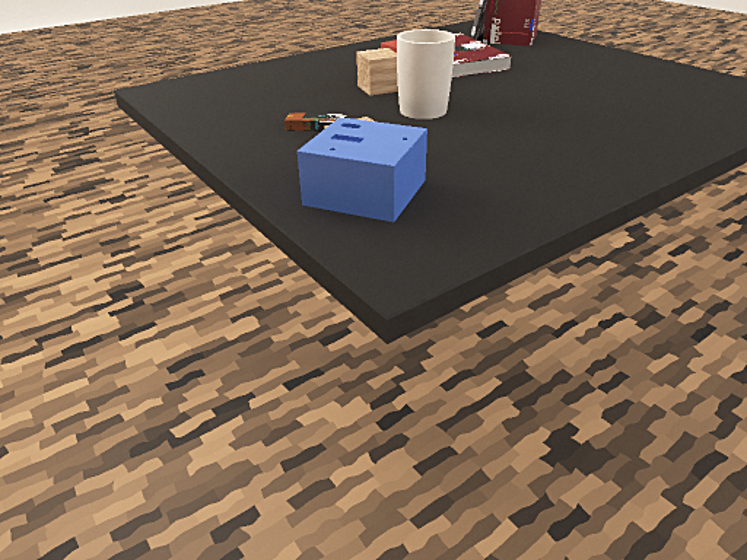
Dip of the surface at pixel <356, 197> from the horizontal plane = 90°
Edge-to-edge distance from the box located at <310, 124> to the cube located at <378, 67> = 5.2 inches
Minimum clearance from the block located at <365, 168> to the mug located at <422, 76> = 7.1 inches
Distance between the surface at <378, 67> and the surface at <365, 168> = 15.6 inches
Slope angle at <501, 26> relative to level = 90°
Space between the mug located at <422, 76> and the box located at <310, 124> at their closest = 3.5 inches
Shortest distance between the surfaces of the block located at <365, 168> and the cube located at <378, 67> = 10.5 inches
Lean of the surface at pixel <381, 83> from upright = 0°
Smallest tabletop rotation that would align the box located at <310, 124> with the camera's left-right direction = 9°
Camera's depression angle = 35°
